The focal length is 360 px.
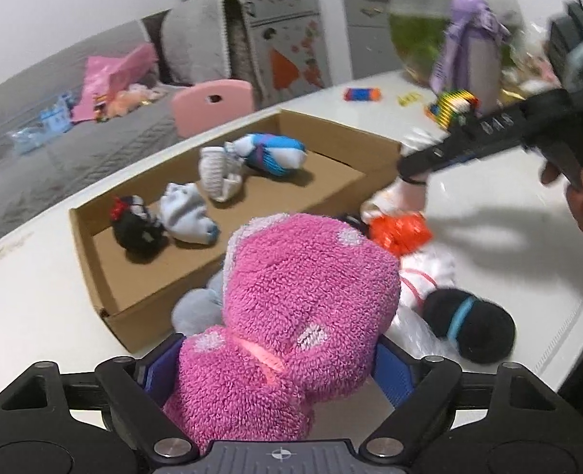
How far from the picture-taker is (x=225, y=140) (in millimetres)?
470

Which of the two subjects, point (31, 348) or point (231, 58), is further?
point (231, 58)

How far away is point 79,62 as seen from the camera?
4.155 ft

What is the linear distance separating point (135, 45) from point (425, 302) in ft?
5.48

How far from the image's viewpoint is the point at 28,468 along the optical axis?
0.137 ft

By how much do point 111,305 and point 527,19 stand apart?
794mm

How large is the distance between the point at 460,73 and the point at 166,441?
576 millimetres

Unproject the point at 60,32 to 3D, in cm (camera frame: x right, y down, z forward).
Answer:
(-106.5, -98.3, 122.4)

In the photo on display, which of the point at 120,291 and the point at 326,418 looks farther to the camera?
the point at 120,291

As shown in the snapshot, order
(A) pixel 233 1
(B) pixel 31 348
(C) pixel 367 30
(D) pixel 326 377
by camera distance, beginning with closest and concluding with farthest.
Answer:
(D) pixel 326 377, (B) pixel 31 348, (A) pixel 233 1, (C) pixel 367 30

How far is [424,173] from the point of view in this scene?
0.829 ft

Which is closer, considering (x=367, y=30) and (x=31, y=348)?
(x=31, y=348)

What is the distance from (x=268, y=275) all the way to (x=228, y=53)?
1178mm

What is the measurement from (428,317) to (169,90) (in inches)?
53.39

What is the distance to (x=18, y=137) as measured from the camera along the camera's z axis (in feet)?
3.42

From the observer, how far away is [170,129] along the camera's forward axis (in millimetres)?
1129

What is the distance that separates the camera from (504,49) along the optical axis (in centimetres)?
49.6

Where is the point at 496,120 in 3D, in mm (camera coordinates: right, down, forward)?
(126, -74, 188)

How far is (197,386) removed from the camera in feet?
0.35

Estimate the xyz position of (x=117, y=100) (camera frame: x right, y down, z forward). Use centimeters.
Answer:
(-64.3, -52.1, 116.6)

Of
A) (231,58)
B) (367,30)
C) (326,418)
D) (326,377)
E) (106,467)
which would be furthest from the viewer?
(367,30)

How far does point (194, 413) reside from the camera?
10.2 cm

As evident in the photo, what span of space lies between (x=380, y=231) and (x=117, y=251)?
0.28 meters
